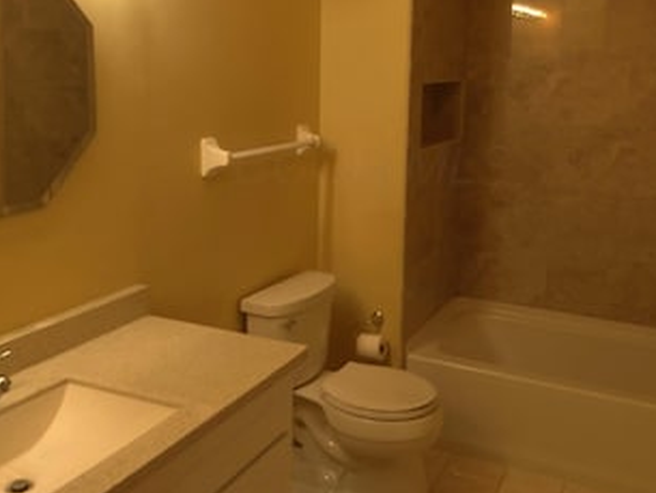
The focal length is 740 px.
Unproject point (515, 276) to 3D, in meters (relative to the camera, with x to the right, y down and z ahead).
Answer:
(0.90, 0.14, 3.56)

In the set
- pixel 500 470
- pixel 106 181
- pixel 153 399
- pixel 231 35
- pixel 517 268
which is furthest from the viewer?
pixel 517 268

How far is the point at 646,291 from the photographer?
3.29 m

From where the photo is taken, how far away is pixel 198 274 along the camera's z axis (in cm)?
240

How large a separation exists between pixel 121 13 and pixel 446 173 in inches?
71.8

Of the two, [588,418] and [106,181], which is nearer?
[106,181]

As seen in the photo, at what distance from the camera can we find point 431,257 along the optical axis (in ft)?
11.0

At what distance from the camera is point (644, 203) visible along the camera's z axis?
3213 mm

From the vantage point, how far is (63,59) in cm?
182

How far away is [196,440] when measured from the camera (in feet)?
5.00

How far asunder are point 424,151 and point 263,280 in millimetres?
914

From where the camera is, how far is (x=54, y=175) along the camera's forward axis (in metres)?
1.84

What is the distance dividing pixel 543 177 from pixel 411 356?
1.05 m

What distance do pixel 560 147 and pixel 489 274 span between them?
2.33ft

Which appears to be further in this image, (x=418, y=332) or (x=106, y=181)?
(x=418, y=332)

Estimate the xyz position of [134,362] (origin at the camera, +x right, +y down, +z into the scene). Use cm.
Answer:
(-45, 27, 183)

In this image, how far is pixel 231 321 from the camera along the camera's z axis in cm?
258

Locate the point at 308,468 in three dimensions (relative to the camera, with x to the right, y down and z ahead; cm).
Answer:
(-6, 78, 276)

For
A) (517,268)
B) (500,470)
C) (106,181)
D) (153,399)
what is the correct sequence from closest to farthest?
(153,399)
(106,181)
(500,470)
(517,268)

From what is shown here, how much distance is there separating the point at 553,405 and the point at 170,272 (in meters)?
1.51

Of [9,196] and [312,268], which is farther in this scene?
[312,268]

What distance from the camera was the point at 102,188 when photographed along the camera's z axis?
6.51 ft

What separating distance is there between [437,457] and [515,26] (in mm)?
1897
